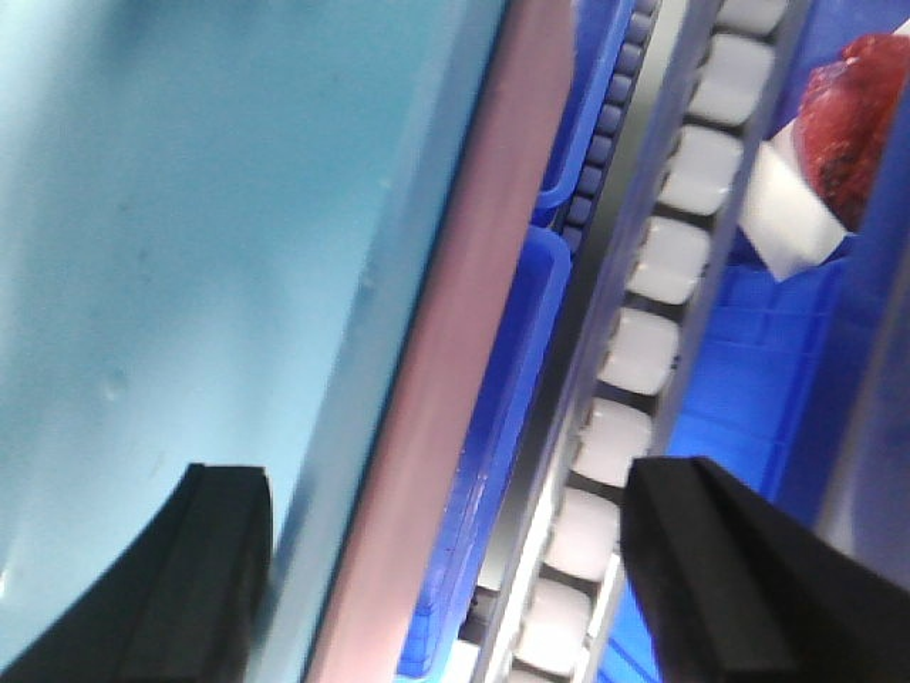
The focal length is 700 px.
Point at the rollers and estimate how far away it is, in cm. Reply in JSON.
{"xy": [640, 357], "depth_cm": 25.5}
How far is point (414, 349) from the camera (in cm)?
13.0
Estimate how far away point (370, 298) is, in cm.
11.2
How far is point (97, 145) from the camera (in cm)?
22.6
